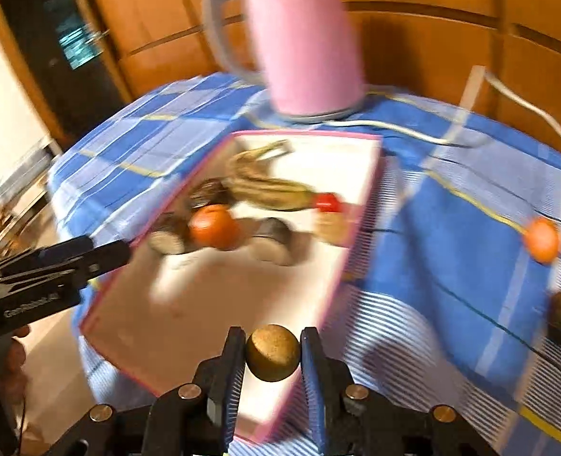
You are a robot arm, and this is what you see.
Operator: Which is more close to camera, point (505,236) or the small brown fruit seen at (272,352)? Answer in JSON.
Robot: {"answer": "small brown fruit seen at (272,352)"}
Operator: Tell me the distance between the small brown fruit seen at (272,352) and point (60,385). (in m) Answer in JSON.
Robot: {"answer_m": 1.156}
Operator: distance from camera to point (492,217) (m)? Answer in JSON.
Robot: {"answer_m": 0.226}
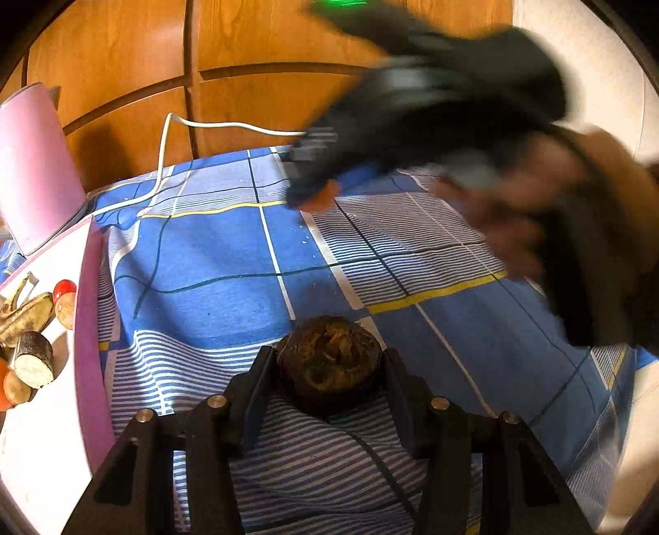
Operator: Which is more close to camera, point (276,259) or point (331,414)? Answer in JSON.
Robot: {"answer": "point (331,414)"}
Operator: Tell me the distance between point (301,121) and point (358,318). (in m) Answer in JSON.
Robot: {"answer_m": 0.405}
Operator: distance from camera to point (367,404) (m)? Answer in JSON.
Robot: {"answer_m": 0.107}
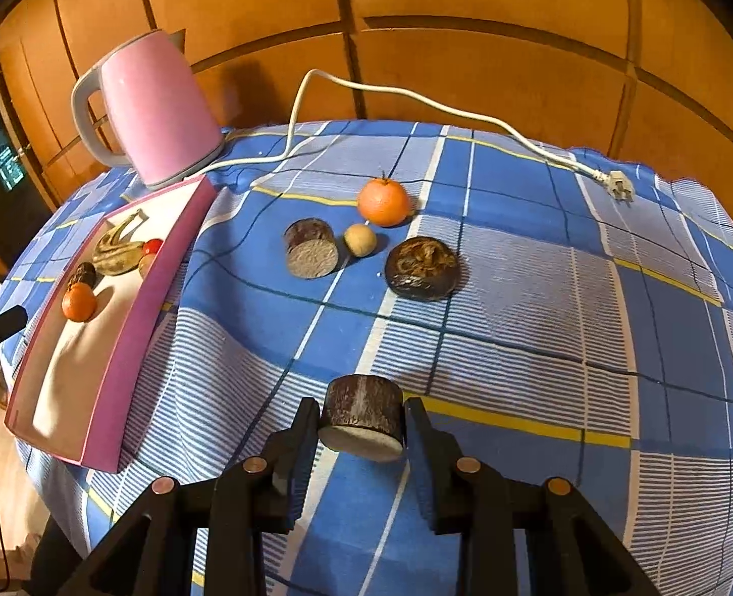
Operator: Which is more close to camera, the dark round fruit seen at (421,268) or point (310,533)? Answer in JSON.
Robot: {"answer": "point (310,533)"}
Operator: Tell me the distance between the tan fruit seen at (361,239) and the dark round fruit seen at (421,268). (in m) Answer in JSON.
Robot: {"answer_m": 0.052}
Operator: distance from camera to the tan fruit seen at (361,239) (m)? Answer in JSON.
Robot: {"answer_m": 0.211}
